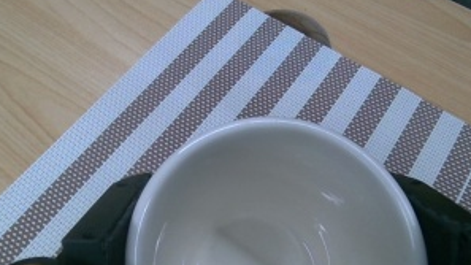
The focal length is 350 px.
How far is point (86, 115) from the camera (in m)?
0.163
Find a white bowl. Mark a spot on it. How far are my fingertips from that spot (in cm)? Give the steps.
Where the fingertips would meet: pixel (261, 191), depth ~ 11.2 cm
White bowl: pixel (278, 254), depth ~ 9.4 cm
Forward = object depth - fingertip depth = 9.4 - 11.2 = -1.8 cm
Right of the fingertips ~ 0.3 cm
Down from the fingertips ~ 1.6 cm
Straight-line distance = sqrt(forward**2 + right**2 + down**2) = sqrt((-1.8)**2 + 0.3**2 + 1.6**2) = 2.4 cm
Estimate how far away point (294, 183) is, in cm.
9.1
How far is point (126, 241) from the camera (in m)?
0.076
